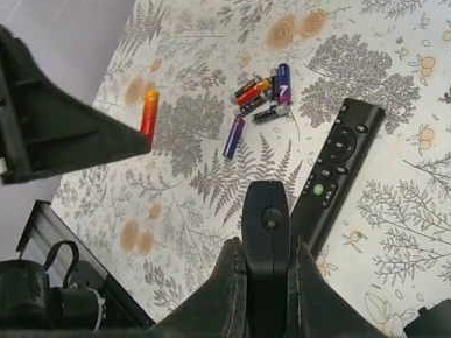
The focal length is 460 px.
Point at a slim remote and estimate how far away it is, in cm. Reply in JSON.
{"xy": [332, 171], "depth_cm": 36.9}
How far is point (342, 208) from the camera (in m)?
0.37
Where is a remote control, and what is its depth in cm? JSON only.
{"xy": [266, 215], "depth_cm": 12.8}
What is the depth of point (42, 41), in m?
0.70
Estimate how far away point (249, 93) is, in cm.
46.9
